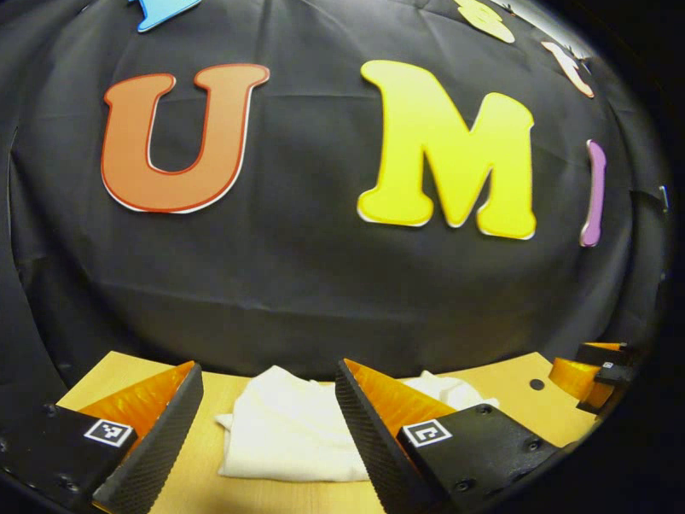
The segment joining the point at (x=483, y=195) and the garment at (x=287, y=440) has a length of 47.9 cm.
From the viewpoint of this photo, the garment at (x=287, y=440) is 27.7 cm away.
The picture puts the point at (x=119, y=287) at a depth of 34.0 cm.
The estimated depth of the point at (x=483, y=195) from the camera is 37.9 cm.
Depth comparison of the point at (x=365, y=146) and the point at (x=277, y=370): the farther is the point at (x=277, y=370).
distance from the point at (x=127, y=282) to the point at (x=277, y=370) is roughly 30.7 cm
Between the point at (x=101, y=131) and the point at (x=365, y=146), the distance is 43.5 cm.
